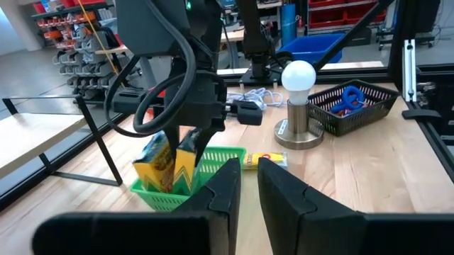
do i go right to grab the green basket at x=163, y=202? Answer: No.
whats the distance to the white bulb from the gripper fingers Answer: 32.3 cm.
how far in front of the tool tip is the green basket, along the approach Answer: 17.2 cm.
